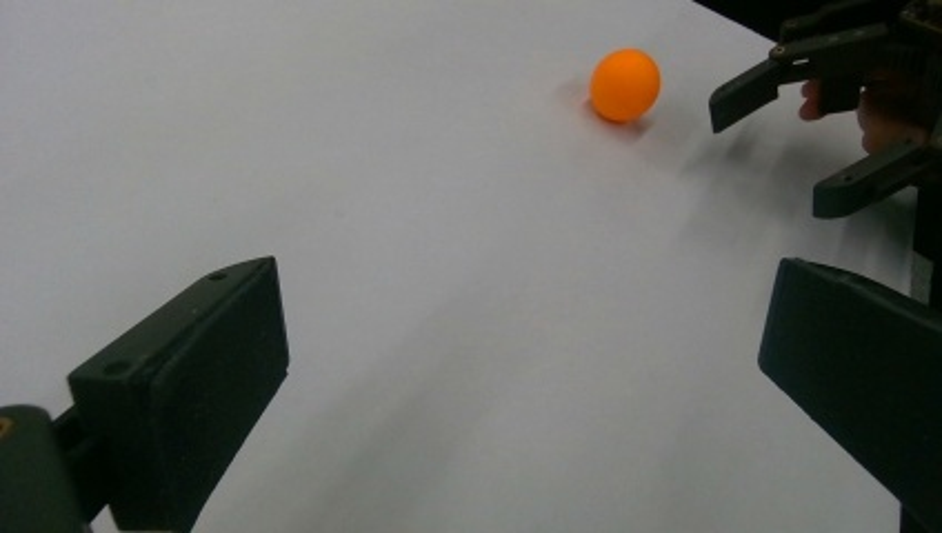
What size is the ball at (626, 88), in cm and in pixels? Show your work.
Actual size ≈ 3.8 cm
Opposite edges: (601, 63), (648, 110)
Apparent size = √((648 − 601)² + (110 − 63)²) = 66 px
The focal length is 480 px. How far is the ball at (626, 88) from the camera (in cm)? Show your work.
Depth = focal length × actual size / apparent size = 480 × 3.8 / 66 = 27.6 cm
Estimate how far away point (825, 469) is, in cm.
18.8
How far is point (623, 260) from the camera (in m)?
0.229
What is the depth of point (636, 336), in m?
0.206
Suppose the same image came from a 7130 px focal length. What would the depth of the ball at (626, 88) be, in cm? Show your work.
Depth = focal length × actual size / apparent size = 7130 × 3.8 / 66 = 410.5 cm
